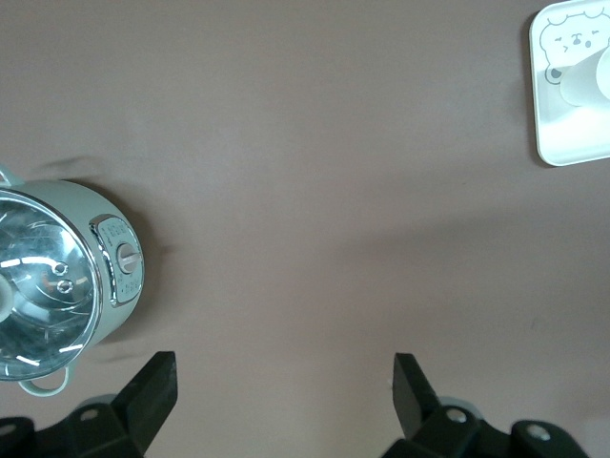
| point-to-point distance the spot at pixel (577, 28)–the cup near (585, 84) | 85 mm |
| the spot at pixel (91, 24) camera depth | 513 mm |
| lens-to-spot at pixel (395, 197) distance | 554 mm |
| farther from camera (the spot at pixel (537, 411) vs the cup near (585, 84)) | the spot at pixel (537, 411) |
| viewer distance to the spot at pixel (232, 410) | 612 mm |
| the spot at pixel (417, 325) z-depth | 588 mm |
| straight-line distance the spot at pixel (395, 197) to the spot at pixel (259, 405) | 403 mm |
